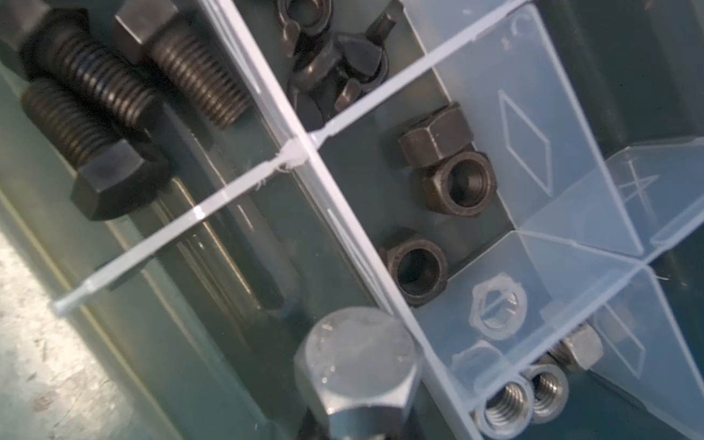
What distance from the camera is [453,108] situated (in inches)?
5.07

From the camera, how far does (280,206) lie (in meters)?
0.135

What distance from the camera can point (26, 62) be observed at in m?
0.097

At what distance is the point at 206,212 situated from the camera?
83 mm

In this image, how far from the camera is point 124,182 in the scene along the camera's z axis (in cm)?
9.9

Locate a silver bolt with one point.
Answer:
(357, 364)

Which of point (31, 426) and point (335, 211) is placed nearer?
point (335, 211)

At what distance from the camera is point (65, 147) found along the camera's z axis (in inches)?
3.96

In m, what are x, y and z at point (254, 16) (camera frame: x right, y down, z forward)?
(-0.034, -0.067, 0.127)

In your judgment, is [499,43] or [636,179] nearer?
[499,43]

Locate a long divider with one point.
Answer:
(360, 243)

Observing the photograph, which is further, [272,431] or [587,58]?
[587,58]

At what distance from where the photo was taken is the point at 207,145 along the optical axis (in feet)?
0.421

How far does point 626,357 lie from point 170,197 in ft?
0.572

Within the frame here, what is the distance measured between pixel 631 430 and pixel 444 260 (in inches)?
3.78

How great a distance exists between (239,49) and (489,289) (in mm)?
112

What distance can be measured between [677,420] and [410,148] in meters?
0.129

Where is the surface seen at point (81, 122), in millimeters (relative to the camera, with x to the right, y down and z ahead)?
(-78, -26, 101)

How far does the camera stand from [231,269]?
0.132 m
